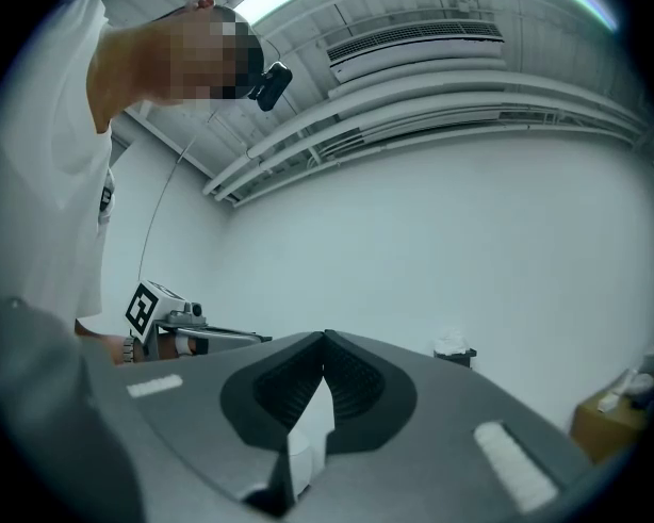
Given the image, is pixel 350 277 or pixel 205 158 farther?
pixel 205 158

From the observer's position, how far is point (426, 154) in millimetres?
1016

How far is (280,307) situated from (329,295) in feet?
1.301

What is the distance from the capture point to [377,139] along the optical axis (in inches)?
45.49

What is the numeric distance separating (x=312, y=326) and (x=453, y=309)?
2.561ft

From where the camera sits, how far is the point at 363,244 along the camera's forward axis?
3.287ft

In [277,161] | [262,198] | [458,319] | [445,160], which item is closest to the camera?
[458,319]

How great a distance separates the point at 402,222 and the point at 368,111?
0.885m

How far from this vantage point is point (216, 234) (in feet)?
6.224

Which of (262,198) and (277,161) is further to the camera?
(262,198)

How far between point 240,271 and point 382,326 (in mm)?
1392

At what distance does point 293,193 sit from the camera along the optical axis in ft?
5.104

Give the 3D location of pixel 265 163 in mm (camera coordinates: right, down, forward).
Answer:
(-589, -944, 1345)

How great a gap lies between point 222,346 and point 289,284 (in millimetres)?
1019

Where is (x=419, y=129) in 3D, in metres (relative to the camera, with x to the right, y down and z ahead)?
(0.775, -1.097, 1.002)

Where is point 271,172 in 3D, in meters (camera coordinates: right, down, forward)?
(-0.760, -1.218, 1.947)

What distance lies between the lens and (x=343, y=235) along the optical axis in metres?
1.095

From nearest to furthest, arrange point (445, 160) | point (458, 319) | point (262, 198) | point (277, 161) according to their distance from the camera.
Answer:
point (458, 319) < point (445, 160) < point (277, 161) < point (262, 198)

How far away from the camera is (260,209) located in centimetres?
174.6

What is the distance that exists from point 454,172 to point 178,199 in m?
2.734

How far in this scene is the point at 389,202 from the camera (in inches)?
40.32

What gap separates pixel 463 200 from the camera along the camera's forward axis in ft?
2.583
